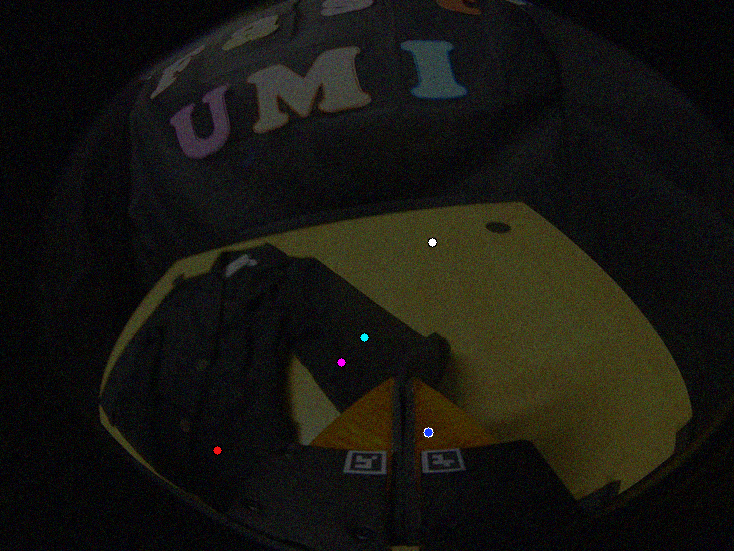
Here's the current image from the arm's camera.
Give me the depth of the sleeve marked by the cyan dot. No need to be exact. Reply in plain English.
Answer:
Depth: 30 cm.
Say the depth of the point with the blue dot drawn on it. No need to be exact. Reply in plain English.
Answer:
Somewhere near 8 cm.
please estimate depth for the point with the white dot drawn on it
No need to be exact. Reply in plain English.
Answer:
Close to 47 cm.
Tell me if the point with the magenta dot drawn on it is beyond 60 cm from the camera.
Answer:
No.
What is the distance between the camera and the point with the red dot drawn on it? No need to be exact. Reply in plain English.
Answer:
The depth is 18 cm.
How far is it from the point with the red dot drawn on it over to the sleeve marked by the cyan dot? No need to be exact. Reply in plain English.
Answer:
Roughly 26 cm.
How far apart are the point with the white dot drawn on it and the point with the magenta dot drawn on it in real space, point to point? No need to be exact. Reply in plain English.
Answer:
I'd say 31 cm.
